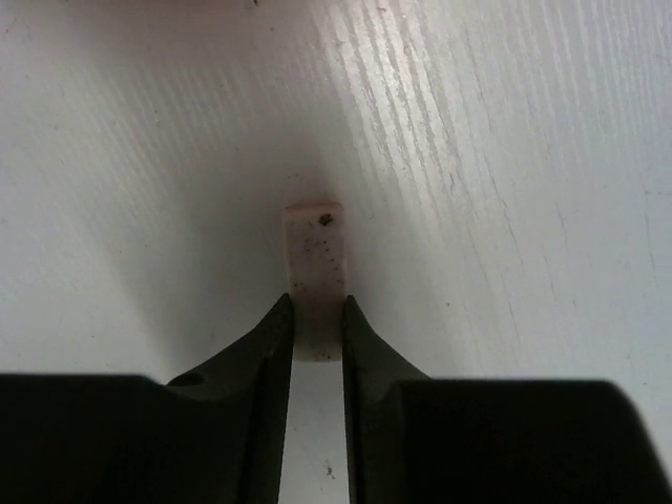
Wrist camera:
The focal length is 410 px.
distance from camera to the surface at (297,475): 18 cm.
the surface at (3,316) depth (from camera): 15 cm.
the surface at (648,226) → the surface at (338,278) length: 11 cm.
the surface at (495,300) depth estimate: 15 cm.
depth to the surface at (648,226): 14 cm.
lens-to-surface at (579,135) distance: 13 cm.
